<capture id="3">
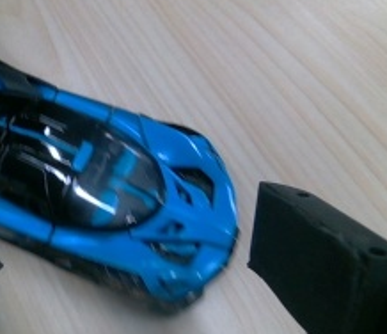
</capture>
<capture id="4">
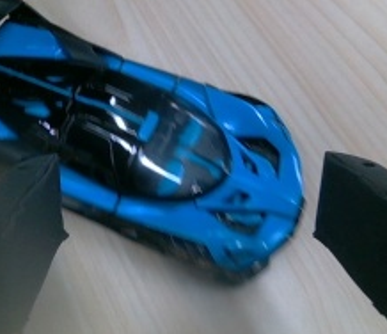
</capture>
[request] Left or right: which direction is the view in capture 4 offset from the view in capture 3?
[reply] Left
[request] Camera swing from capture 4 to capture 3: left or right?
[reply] Right
